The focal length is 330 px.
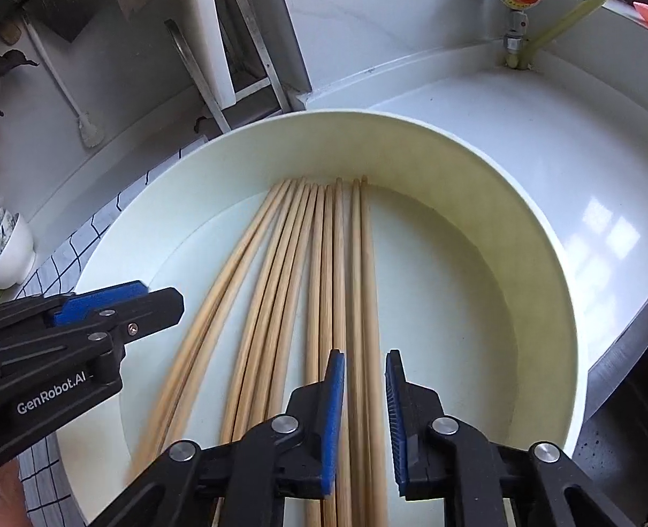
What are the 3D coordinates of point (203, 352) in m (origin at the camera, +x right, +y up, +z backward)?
(-0.075, -0.053, -0.187)

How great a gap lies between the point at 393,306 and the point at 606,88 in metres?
0.378

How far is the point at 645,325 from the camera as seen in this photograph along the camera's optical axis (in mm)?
141

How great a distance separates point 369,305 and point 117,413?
191mm

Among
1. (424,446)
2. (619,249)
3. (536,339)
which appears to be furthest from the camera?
(619,249)

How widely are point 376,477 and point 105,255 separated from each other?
0.224 metres

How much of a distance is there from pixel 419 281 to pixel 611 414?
36.0cm

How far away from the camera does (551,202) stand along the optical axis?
21.3cm

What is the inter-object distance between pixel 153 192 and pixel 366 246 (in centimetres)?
16.1

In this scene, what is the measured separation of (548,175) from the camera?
228 mm

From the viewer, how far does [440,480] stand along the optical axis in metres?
0.058

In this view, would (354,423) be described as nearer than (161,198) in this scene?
Yes

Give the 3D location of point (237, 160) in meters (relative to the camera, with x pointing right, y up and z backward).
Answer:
(-0.066, 0.077, -0.233)

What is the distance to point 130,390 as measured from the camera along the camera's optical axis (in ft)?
0.629

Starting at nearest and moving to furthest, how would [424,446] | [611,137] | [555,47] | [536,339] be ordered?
[424,446], [536,339], [611,137], [555,47]

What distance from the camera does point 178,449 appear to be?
0.217ft

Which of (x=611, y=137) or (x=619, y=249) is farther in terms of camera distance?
(x=611, y=137)

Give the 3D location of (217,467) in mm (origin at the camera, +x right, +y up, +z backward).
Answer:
(-28, -49, -67)

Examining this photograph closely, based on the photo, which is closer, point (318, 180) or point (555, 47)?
point (318, 180)

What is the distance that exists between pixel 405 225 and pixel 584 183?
179 mm

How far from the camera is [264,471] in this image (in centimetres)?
6.0

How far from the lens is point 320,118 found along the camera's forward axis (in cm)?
20.5

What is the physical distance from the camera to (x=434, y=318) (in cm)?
16.6
